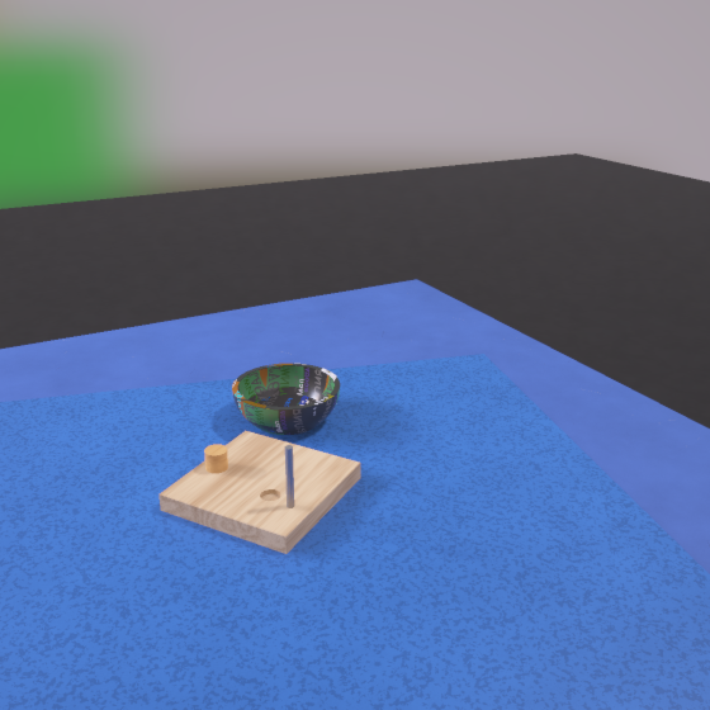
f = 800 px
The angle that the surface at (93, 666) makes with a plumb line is 90°.
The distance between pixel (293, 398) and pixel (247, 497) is 14 centimetres.
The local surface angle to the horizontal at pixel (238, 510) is 0°.
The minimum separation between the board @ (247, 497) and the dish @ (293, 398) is 1 centimetre.
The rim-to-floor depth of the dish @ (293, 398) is 2 centimetres.
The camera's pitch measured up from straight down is 67°.
